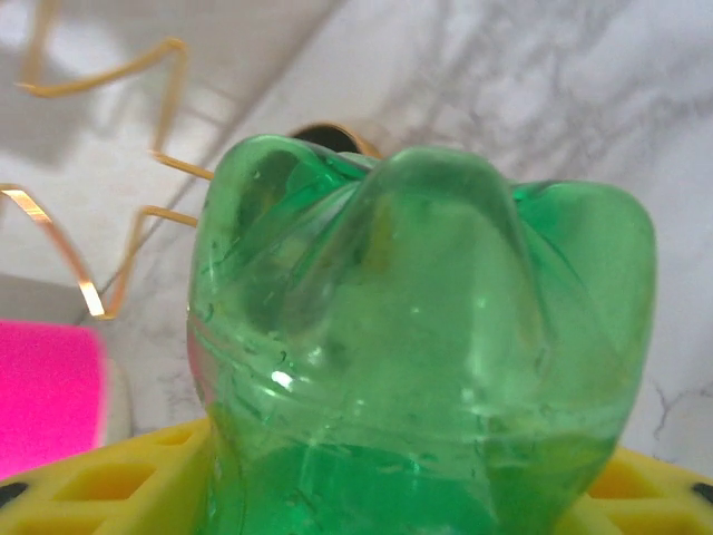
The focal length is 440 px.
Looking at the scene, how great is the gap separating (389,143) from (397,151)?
0.033ft

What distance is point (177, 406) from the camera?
398 mm

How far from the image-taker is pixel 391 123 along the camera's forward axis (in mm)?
286

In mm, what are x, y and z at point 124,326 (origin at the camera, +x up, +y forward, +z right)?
(-66, 524, -279)

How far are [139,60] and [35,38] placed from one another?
7.0cm

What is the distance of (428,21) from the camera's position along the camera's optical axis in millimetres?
283

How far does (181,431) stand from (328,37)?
13.92 inches

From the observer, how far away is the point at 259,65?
1.294ft

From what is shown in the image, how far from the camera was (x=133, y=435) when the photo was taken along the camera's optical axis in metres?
0.446

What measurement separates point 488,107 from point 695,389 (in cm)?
16.3

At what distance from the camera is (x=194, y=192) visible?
468mm

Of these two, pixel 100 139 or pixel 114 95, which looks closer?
pixel 114 95

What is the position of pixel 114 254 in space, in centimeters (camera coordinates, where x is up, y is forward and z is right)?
(2.1, 55.1, -30.6)

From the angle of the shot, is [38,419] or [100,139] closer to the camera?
[38,419]

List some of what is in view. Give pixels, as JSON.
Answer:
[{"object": "green bottle", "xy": [412, 357]}]

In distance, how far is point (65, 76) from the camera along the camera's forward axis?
1.162ft

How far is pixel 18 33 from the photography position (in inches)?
12.64

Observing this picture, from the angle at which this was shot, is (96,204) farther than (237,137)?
Yes
